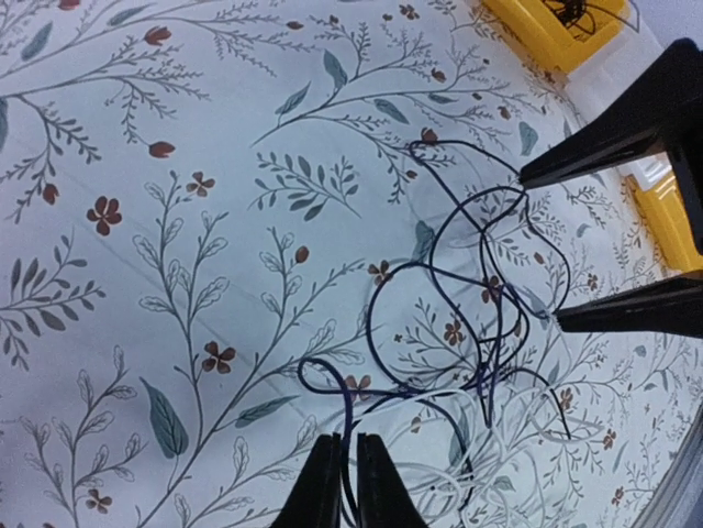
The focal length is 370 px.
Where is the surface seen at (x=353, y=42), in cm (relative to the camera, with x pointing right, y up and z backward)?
(0.3, 13.2, -20.3)

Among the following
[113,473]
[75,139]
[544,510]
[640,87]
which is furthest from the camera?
[544,510]

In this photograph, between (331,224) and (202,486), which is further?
(331,224)

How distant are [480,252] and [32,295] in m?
0.22

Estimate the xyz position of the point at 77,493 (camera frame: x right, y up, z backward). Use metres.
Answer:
(-0.115, -0.099, -0.108)

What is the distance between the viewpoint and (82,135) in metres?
0.14

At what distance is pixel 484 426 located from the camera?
17.9cm

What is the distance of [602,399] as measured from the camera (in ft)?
0.71

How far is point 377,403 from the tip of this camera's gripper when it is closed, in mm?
72

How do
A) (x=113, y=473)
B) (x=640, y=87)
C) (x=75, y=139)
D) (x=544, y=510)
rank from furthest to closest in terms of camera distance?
(x=544, y=510), (x=75, y=139), (x=113, y=473), (x=640, y=87)

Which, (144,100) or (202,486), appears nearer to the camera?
(202,486)

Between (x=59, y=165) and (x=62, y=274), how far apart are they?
51mm

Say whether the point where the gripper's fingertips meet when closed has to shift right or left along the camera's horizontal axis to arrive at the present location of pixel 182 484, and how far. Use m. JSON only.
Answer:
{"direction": "left", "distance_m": 0.069}

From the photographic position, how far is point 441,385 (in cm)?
17.5

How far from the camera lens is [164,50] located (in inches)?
6.38

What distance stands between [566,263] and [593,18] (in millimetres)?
241

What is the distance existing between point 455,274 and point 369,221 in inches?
2.12

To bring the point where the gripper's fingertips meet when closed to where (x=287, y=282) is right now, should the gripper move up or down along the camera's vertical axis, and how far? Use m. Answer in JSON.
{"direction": "up", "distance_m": 0.042}

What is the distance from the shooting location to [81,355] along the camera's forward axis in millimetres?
124

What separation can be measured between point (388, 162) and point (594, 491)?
10.89 inches

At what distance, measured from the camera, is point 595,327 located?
0.11 metres

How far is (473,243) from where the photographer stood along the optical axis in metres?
0.20

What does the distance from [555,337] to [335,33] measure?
0.23 meters

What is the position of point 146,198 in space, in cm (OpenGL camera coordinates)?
(-8.8, 2.6, -14.7)

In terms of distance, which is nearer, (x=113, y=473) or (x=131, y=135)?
(x=113, y=473)

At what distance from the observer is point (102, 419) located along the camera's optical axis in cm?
12.1

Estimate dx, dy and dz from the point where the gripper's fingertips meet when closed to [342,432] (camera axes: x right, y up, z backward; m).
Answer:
(-0.003, -0.025, -0.060)
